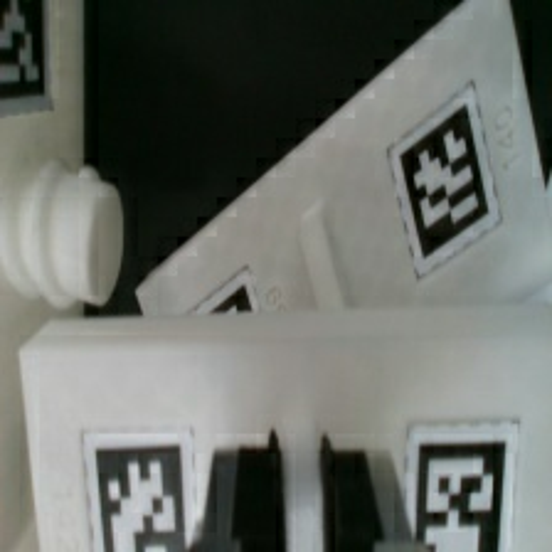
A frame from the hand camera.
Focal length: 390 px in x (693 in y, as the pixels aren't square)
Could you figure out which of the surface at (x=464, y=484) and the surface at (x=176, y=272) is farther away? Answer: The surface at (x=176, y=272).
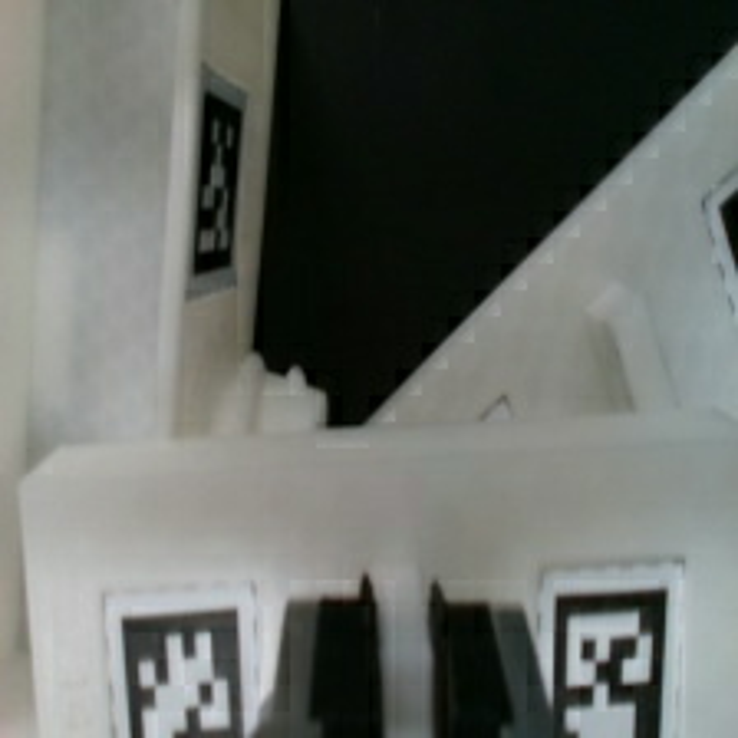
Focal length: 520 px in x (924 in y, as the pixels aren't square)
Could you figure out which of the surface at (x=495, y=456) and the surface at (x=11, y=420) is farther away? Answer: The surface at (x=11, y=420).
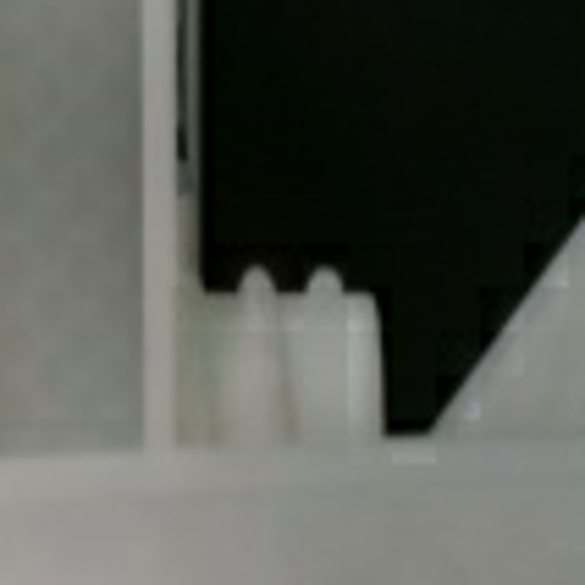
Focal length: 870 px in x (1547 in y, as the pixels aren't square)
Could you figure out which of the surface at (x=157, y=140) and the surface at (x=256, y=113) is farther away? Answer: The surface at (x=256, y=113).
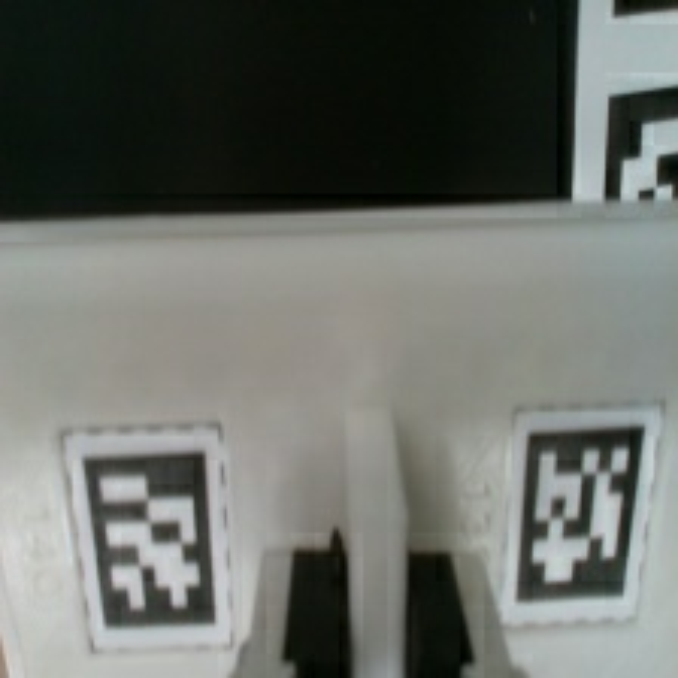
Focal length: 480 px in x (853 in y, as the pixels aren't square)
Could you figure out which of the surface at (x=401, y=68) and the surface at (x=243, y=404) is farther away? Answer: The surface at (x=401, y=68).
